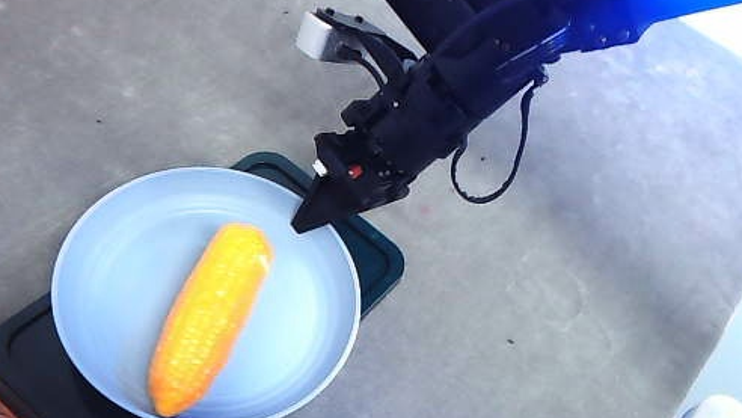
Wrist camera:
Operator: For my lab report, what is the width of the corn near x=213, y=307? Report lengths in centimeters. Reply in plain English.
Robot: Width-wise, the corn near x=213, y=307 comes in at 5 cm.
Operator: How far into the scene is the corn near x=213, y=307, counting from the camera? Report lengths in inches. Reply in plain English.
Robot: The corn near x=213, y=307 has a depth from the camera of 17 in.
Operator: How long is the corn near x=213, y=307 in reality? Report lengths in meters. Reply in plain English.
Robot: The actual length of the corn near x=213, y=307 is close to 0.14 m.
